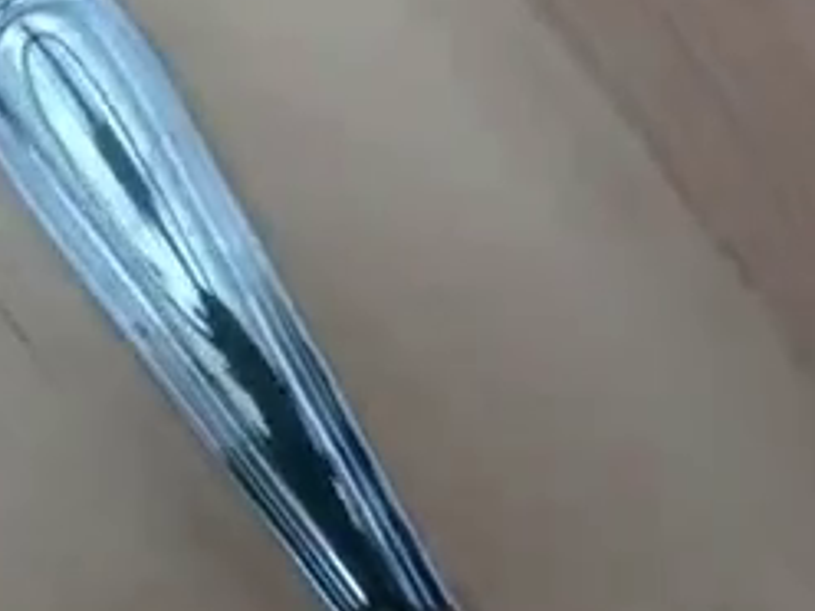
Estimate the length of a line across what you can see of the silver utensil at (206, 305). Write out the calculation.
Actual size ≈ 1.6 cm
Edges: (136, 350), (269, 266)
Size in pixels = √((269 − 136)² + (350 − 266)²) = 157 px
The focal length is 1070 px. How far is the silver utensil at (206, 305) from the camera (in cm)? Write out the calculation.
Distance from the camera = focal length × actual size ÷ size in pixels = 1070 × 1.6 ÷ 157 = 10.9 cm
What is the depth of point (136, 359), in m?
0.111
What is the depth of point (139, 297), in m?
0.107
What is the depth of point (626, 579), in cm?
11.4
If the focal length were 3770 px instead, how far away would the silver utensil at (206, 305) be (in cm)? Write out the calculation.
Distance from the camera = focal length × actual size ÷ size in pixels = 3770 × 1.6 ÷ 157 = 38.4 cm
